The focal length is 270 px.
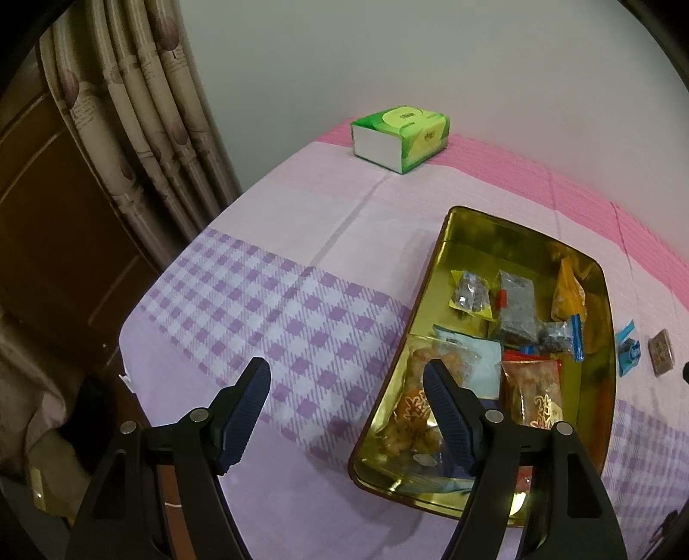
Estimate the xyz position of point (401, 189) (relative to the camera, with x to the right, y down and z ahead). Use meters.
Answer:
(0.070, -0.132, 0.316)

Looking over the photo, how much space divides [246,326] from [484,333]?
20.8 centimetres

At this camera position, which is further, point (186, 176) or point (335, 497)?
point (186, 176)

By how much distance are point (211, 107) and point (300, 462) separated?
3.153 ft

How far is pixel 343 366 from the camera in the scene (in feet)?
0.642

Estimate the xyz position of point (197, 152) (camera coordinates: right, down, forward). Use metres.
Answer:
(-0.505, -0.476, 0.702)

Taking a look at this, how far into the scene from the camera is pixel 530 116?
0.295 metres

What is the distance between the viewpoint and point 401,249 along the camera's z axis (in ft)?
0.842

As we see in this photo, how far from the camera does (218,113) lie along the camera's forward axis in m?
0.643

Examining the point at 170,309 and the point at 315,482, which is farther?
the point at 170,309

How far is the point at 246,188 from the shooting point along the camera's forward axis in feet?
2.948

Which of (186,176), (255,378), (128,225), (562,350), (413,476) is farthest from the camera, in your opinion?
(186,176)

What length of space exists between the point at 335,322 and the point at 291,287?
0.189 ft

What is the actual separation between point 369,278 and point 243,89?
0.695 metres

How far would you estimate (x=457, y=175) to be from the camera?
33.0 cm

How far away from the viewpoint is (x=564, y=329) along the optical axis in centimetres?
16.2

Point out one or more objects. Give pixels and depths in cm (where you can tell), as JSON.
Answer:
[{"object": "green tissue box", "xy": [400, 138], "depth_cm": 29.5}, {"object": "gold tin", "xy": [437, 276]}]

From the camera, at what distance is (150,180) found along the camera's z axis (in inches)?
23.60
